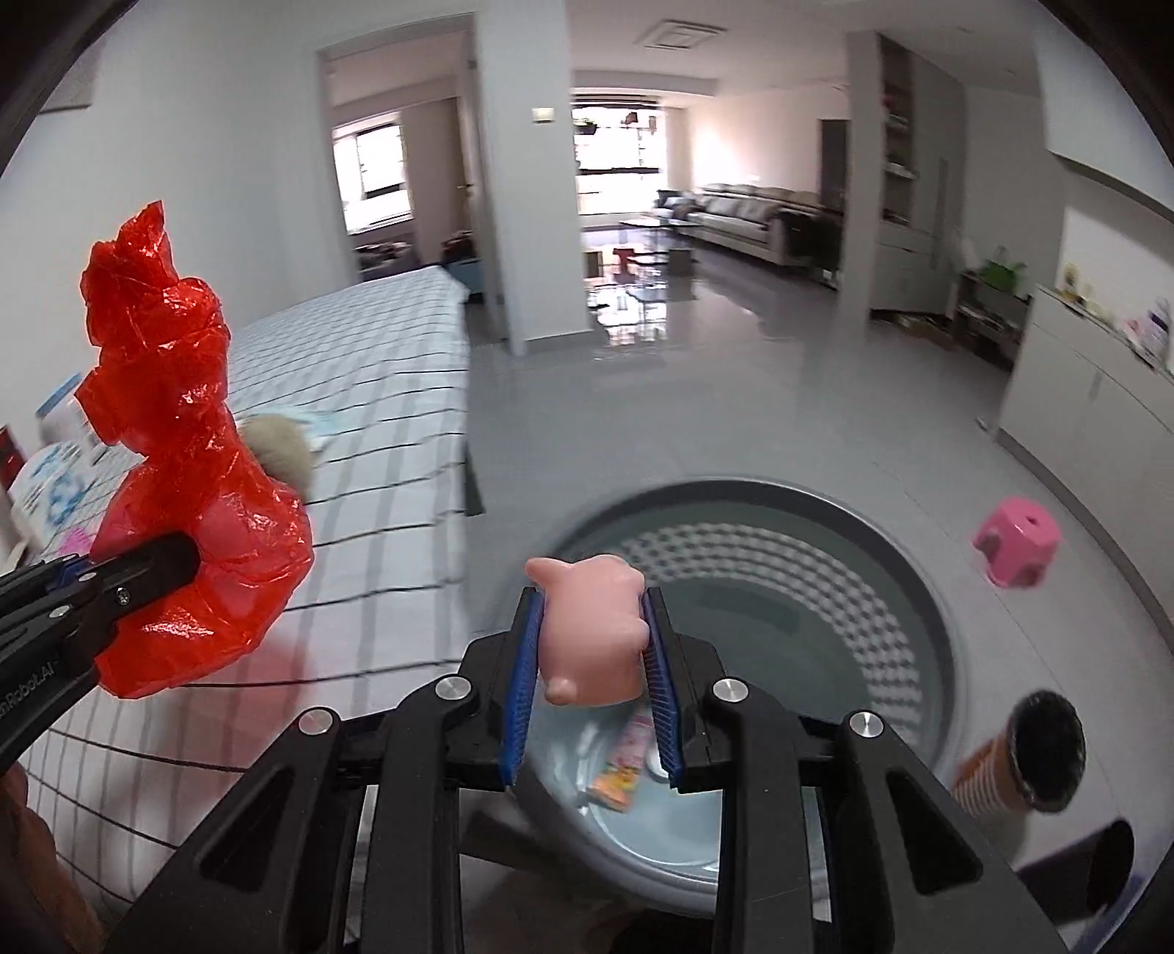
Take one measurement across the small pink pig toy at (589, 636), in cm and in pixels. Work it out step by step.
Real size ≈ 3.8 cm
Opposite edges: (583, 560), (596, 704)
Size in pixels = √((596 - 583)² + (704 - 560)²) = 145 px
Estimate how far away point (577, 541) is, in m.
0.27
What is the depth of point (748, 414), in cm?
173.8
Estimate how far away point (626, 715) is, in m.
0.40
